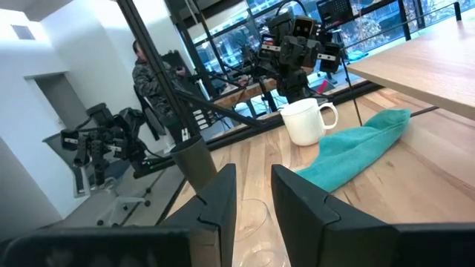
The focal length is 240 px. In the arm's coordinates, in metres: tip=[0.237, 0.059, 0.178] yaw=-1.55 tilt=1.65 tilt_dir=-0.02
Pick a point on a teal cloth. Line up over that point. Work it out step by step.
Teal cloth: at (352, 148)
Going straight down, the gripper lands: below the picture
Offset right in the picture: about 0.147 m
Offset up in the picture: about 0.321 m
Picture right, in the arm's axes = (cos(yaw), sin(yaw)) = (cos(-1.55), sin(-1.55)) = (0.021, -1.000)
Picture up, in the arm's axes = (-sin(yaw), cos(yaw)) = (1.000, 0.021)
Move = offset right * picture right + offset up * picture up = 0.147 * (0.021, -1.000) + 0.321 * (1.000, 0.021) = (0.324, -0.140) m
Goal = tip + move = (0.237, 0.059) + (0.324, -0.140) = (0.561, -0.081) m
Distance to move = sqrt(0.324^2 + (-0.140)^2) = 0.353 m
Lined up before the move (within 0.02 m)? 0.353 >= 0.02, so no
